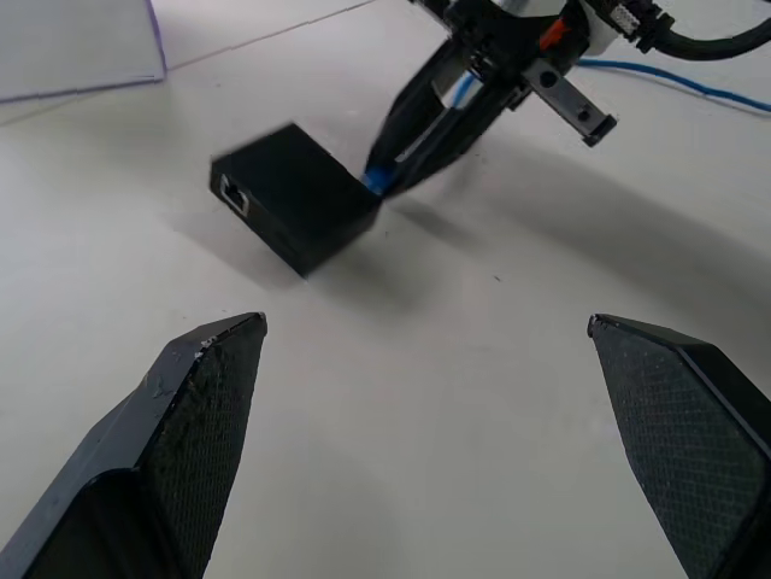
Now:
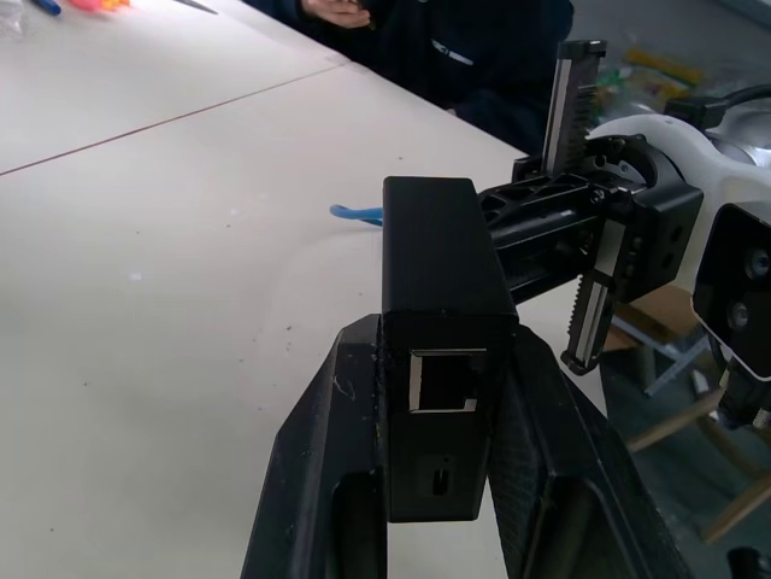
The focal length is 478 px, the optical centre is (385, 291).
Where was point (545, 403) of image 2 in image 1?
on the gripper
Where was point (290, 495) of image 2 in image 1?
on the gripper
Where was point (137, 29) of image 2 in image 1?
out of view
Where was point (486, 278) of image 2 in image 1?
on the gripper
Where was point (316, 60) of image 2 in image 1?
out of view
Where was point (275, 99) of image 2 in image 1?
out of view
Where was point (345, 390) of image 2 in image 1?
on the gripper
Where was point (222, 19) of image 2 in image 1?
out of view
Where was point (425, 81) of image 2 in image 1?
out of view
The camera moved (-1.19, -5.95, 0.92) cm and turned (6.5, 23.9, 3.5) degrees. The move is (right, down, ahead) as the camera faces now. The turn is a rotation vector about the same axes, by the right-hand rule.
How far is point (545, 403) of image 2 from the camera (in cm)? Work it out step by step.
Same point in image 1: it moves with the camera, so can't triangulate
Depth ≈ 6.8 cm
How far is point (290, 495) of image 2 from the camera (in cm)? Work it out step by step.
Same point in image 1: it moves with the camera, so can't triangulate
Depth ≈ 5.9 cm
